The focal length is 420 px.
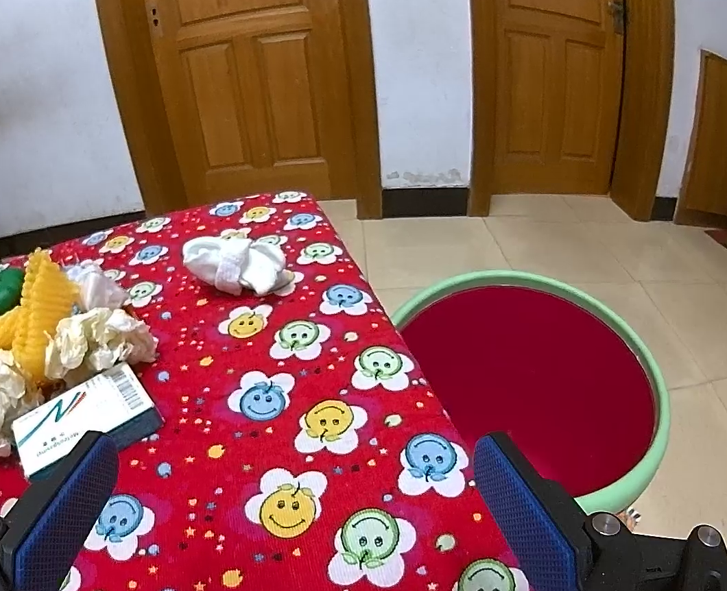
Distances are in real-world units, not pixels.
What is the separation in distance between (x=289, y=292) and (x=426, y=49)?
1340mm

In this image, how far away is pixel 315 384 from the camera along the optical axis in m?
0.24

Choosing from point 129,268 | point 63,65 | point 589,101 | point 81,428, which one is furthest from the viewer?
point 589,101

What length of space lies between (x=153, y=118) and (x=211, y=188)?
427mm

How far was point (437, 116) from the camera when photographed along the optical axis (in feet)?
4.78

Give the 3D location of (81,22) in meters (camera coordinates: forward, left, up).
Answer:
(1.096, 1.013, 1.074)

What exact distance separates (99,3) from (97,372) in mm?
1607

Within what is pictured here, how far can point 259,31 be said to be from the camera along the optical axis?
140.0 centimetres

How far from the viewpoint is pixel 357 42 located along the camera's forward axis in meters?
1.28

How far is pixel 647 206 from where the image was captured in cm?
167.5

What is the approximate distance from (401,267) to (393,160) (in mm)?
447

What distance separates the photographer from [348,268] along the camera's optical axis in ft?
1.14

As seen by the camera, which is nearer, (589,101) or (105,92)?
(105,92)

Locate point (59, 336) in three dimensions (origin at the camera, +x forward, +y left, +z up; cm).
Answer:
(20.9, 18.3, -2.4)

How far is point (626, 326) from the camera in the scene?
315 millimetres

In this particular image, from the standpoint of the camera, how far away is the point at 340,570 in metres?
0.15

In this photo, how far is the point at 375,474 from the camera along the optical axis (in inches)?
7.57

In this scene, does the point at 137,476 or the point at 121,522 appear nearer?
the point at 121,522

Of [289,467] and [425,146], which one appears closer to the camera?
[289,467]

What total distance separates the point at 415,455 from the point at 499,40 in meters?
1.79

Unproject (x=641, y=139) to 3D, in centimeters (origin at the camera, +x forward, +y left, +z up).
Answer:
(157.3, -132.6, 72.3)

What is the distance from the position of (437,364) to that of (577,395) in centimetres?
14.9

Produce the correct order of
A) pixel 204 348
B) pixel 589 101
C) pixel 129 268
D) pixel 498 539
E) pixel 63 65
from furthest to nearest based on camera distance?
1. pixel 589 101
2. pixel 63 65
3. pixel 129 268
4. pixel 204 348
5. pixel 498 539
